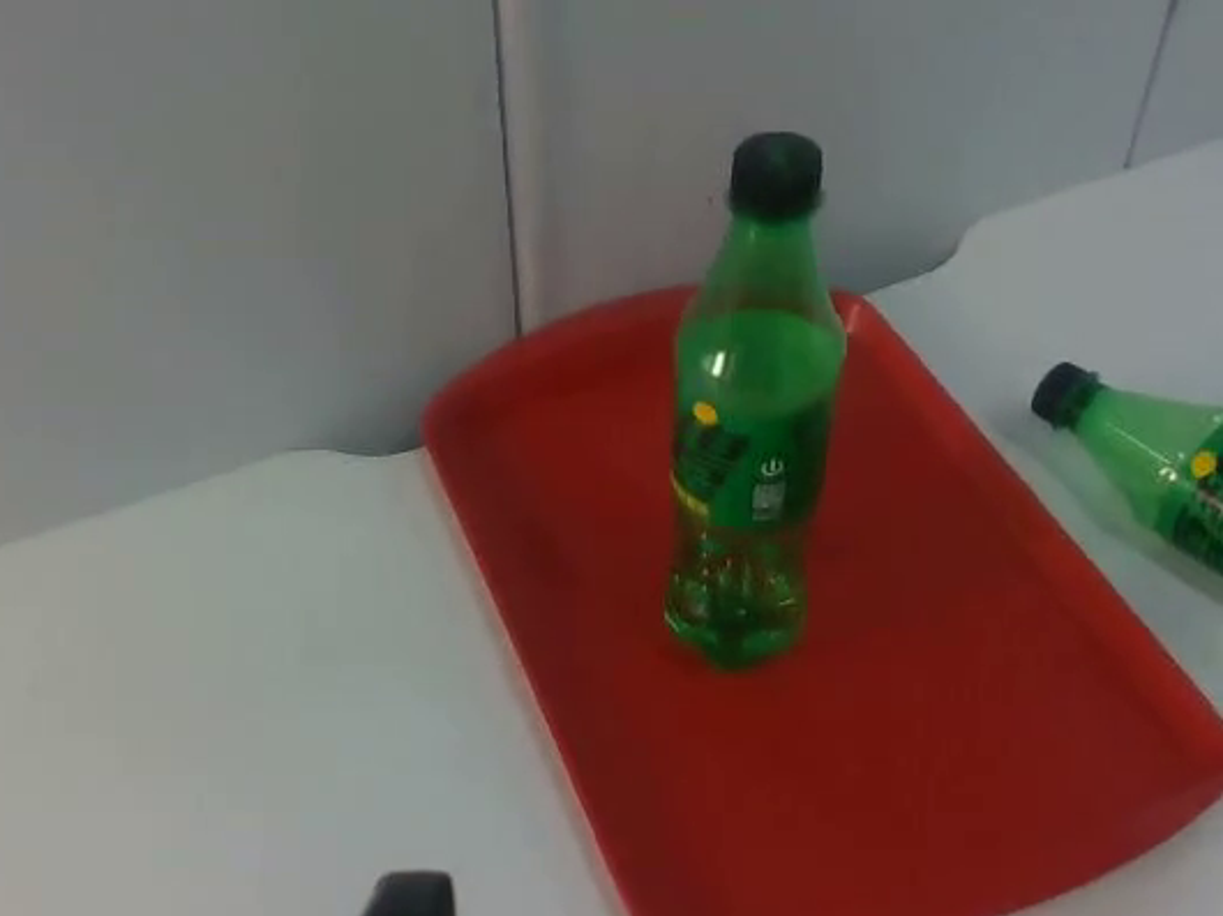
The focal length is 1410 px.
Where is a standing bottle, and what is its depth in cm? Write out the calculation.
Pixel: (748, 439)
Edge pixels: (676, 397), (833, 405)
Size in pixels = sqrt((833 - 676)^2 + (405 - 397)^2) = 157 px
Physical size: about 5.6 cm
Distance from the camera = focal length * physical size / size in pixels = 1410 * 5.6 / 157 = 50.3 cm
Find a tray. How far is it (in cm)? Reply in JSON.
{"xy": [947, 739], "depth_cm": 59.0}
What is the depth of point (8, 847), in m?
0.583
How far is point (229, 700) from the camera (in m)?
0.628
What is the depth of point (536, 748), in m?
0.601
